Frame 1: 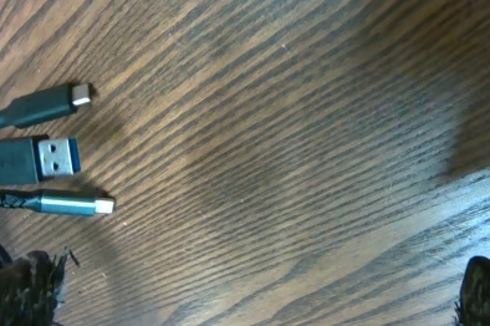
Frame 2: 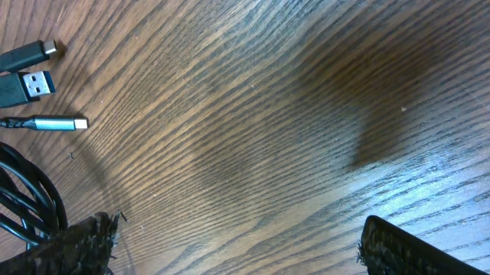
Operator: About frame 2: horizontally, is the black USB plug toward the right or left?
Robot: Left.
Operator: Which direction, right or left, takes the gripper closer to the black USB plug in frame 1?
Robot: Left.
